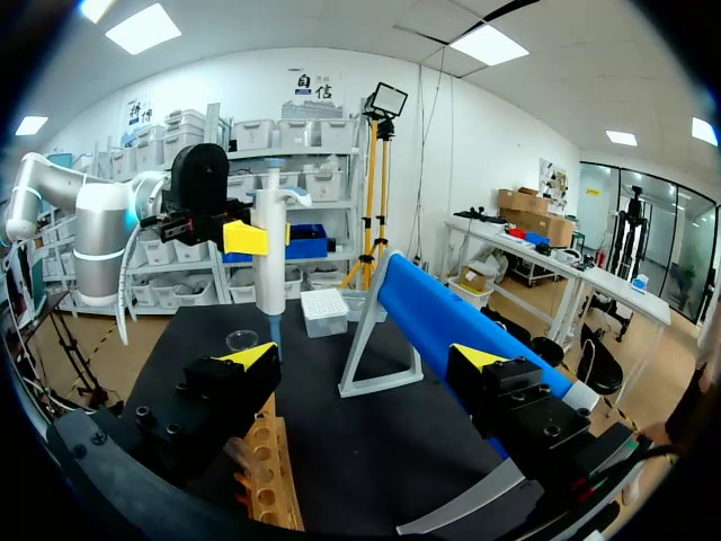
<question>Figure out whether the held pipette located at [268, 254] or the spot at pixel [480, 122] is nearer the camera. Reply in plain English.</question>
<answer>Comparing how far the spot at pixel [480, 122] and the held pipette located at [268, 254] are from the camera, the nearer is the held pipette located at [268, 254].</answer>
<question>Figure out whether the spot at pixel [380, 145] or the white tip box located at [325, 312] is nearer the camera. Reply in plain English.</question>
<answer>Comparing how far the white tip box located at [325, 312] and the spot at pixel [380, 145] are from the camera, the nearer is the white tip box located at [325, 312].</answer>
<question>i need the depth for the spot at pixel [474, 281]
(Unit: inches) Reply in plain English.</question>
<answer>From the viewpoint of this photo, the spot at pixel [474, 281] is 79.0 in away.</answer>
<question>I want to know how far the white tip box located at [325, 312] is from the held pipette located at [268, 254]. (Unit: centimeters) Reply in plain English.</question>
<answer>The segment joining the white tip box located at [325, 312] and the held pipette located at [268, 254] has a length of 38.0 cm.</answer>
